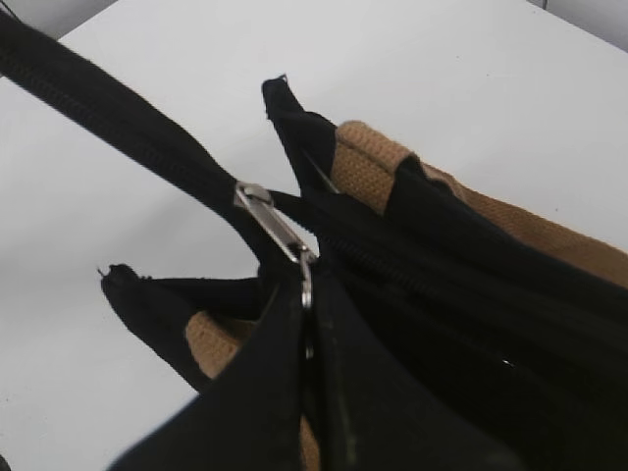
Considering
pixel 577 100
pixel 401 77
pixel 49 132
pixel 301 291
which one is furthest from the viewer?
pixel 49 132

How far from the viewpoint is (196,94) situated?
0.46 metres

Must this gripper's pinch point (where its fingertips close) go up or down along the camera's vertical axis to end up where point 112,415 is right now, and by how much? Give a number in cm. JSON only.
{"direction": "down", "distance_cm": 11.2}

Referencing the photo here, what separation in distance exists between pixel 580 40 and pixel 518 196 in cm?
15.4

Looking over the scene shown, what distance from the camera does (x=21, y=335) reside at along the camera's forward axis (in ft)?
1.26

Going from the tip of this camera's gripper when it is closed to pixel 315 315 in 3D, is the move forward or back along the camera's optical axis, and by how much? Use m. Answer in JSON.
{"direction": "back", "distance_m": 0.020}

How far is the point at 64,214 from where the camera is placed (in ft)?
1.41

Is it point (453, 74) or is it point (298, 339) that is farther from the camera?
point (453, 74)

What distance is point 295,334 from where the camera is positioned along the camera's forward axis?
90mm

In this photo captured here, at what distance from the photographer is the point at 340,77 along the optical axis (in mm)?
425

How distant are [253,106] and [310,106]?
0.176 feet

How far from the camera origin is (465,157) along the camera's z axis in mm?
360

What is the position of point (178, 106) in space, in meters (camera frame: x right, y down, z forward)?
(-0.130, -0.105, 0.454)

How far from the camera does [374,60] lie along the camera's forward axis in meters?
0.43

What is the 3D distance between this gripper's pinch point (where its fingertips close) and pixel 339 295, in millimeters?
19

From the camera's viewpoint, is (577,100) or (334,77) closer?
(577,100)

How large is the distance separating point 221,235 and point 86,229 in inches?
5.01

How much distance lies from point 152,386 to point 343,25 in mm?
350

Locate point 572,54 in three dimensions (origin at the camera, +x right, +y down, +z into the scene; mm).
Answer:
(202, -128, 382)

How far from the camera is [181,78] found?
0.47m

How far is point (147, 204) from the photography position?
41.1 centimetres

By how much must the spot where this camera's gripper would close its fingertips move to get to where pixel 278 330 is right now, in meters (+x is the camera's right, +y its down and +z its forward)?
(-0.006, -0.004, -0.030)

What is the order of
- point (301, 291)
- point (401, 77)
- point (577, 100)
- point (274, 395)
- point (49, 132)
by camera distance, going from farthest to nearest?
point (49, 132), point (401, 77), point (577, 100), point (301, 291), point (274, 395)

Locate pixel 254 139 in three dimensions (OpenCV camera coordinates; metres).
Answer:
(-0.053, -0.067, 0.415)

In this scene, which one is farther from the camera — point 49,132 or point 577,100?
point 49,132

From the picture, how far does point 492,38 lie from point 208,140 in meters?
0.26

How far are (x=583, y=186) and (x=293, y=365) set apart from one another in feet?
1.03
